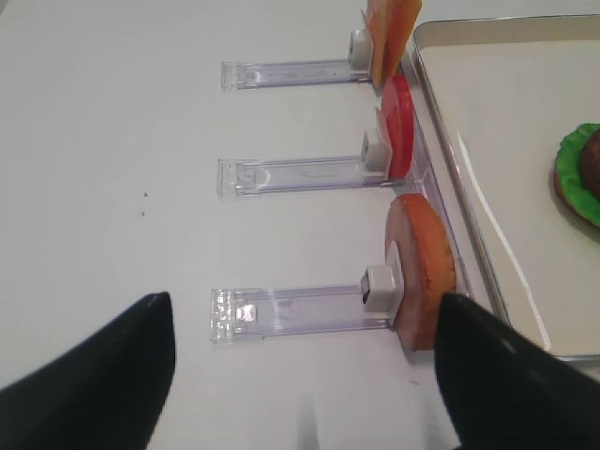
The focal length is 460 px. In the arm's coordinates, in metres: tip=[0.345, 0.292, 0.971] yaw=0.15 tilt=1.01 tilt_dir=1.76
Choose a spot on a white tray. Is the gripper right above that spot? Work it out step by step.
White tray: at (511, 84)
Going straight down, the gripper lands at: (317, 443)
Error right in the picture: about 0.205 m
Error up in the picture: about 0.325 m
Picture right, in the arm's axes = (cos(yaw), sin(yaw)) = (cos(0.15), sin(0.15)) = (0.989, 0.149)
Picture up, in the arm's axes = (-sin(yaw), cos(yaw)) = (-0.149, 0.989)
Move = error right * picture right + error up * picture up = 0.205 * (0.989, 0.149) + 0.325 * (-0.149, 0.989) = (0.154, 0.352) m
Goal = tip + move = (0.345, 0.292) + (0.154, 0.352) = (0.499, 0.644) m
Distance to move = sqrt(0.154^2 + 0.352^2) = 0.384 m
Lined up (within 0.02 m)? 0.384 >= 0.02, so no
